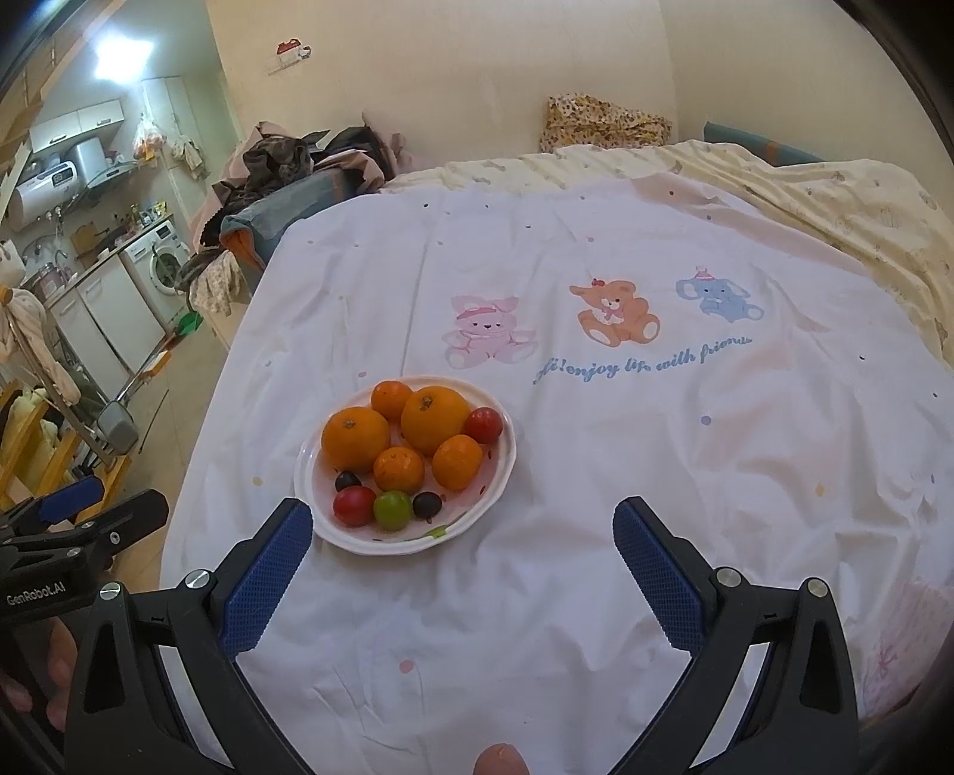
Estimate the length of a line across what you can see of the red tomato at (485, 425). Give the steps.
True size ≈ 3.0 cm
Edge pixels: (468, 415), (500, 434)
Apparent size = √((500 − 468)² + (434 − 415)²) = 37 px
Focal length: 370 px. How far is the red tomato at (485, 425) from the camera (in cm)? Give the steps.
Depth = focal length × true size / apparent size = 370 × 3.0 / 37 = 30.0 cm
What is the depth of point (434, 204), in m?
0.76
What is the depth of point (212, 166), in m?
2.17
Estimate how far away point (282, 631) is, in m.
0.21
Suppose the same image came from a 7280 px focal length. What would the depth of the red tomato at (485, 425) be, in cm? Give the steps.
Depth = focal length × true size / apparent size = 7280 × 3.0 / 37 = 590.3 cm
